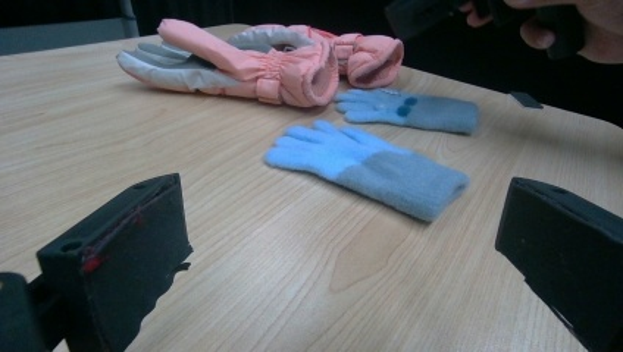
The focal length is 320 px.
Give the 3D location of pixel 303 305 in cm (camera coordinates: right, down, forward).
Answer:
(-0.4, 5.7, 14.1)

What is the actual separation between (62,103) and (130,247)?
0.299 meters

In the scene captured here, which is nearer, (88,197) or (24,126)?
(88,197)

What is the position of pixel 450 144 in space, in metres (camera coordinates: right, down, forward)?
(0.120, -0.028, 0.275)

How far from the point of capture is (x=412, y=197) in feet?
0.619

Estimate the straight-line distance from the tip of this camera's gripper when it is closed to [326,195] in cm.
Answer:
9.2

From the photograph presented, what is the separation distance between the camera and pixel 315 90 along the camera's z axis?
0.953ft

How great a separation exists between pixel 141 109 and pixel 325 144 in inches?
6.85

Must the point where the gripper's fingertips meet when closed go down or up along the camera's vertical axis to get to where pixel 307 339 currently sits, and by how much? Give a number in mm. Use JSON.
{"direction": "down", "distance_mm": 59}

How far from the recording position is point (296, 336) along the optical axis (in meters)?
0.130

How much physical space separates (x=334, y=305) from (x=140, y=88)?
29.9 cm

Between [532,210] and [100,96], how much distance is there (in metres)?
0.351

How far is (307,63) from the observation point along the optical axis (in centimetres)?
28.1

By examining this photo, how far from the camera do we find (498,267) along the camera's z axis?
0.548ft

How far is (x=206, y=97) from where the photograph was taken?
0.316 metres

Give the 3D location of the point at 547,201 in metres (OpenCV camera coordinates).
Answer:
(0.056, 0.006, 0.075)

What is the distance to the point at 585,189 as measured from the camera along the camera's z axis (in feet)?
0.766

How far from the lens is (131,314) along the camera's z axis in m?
0.067

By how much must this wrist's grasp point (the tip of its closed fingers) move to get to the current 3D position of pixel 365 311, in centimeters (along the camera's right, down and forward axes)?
(1.4, 5.3, 2.8)

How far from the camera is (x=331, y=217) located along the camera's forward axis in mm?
190

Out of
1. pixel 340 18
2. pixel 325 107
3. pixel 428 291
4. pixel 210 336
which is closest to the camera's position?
pixel 210 336

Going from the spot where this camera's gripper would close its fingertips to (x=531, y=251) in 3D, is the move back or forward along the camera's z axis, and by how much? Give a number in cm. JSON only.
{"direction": "back", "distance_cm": 3.4}

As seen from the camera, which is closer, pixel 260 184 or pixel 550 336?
pixel 550 336

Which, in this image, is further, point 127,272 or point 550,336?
point 550,336

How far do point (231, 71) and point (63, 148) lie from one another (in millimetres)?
143

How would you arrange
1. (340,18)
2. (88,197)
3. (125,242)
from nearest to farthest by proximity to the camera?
(125,242)
(88,197)
(340,18)

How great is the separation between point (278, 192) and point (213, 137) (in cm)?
8.7
